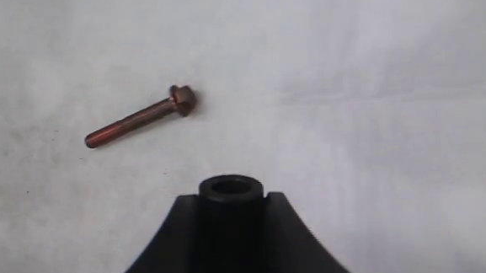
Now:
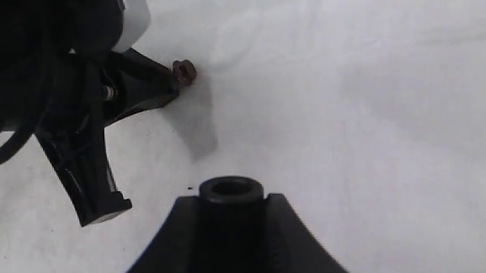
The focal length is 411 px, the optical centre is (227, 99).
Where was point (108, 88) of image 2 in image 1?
moved
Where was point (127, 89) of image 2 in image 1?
moved
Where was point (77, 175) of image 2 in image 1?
moved
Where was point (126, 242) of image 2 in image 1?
out of view
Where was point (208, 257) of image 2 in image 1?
on the gripper
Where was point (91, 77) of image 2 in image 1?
moved
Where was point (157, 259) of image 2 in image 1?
on the gripper
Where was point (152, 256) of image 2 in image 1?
on the gripper
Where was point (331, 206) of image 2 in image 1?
hidden
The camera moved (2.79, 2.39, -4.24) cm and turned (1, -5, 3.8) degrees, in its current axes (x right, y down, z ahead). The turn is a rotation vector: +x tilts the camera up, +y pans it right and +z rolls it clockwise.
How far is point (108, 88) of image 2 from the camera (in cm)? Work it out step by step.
In image 1: it moved, so can't triangulate
Depth by eye ≈ 22.2 cm
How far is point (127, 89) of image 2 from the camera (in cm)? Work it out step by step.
In image 1: it moved, so can't triangulate
Depth by eye ≈ 23.8 cm
